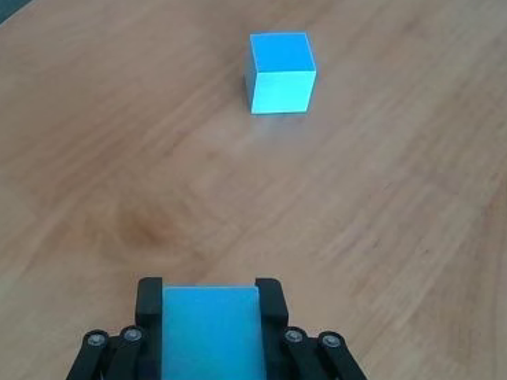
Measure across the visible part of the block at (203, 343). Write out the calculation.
True size ≈ 2.7 cm
Edges: (162, 343), (261, 343)
Size in the image = 261 - 162 = 99 px
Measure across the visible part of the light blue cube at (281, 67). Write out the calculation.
True size ≈ 4.1 cm
Edges: (281, 33), (281, 113)
Size in the image = 113 - 33 = 80 px
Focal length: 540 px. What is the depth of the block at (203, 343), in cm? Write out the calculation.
Distance from the camera = focal length × true size / size in the image = 540 × 2.7 / 99 = 14.7 cm
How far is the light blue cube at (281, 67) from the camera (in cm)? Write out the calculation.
Distance from the camera = focal length × true size / size in the image = 540 × 4.1 / 80 = 27.7 cm
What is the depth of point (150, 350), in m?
0.139
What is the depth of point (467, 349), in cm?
21.3
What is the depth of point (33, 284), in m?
0.233
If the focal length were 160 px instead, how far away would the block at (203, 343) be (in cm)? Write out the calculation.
Distance from the camera = focal length × true size / size in the image = 160 × 2.7 / 99 = 4.4 cm
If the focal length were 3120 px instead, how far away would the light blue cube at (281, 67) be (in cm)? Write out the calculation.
Distance from the camera = focal length × true size / size in the image = 3120 × 4.1 / 80 = 159.9 cm
